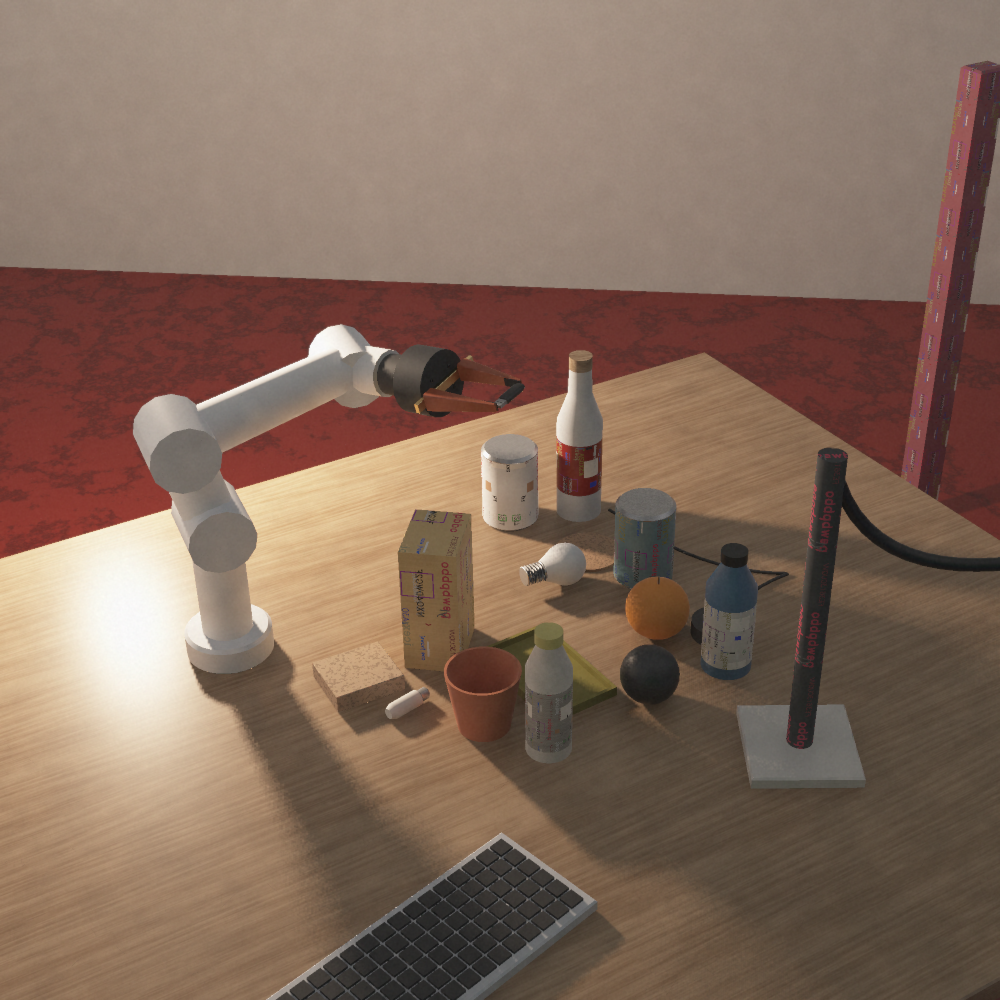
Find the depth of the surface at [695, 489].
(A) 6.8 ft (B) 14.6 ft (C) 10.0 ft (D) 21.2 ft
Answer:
A
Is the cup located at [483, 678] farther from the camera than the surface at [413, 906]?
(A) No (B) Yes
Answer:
B
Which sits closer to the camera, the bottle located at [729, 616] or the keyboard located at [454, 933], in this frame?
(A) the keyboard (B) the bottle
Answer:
A
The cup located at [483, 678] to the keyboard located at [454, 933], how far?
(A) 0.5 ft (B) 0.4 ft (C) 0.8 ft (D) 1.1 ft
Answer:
D
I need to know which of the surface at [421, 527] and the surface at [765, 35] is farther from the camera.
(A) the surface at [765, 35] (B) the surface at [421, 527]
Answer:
A
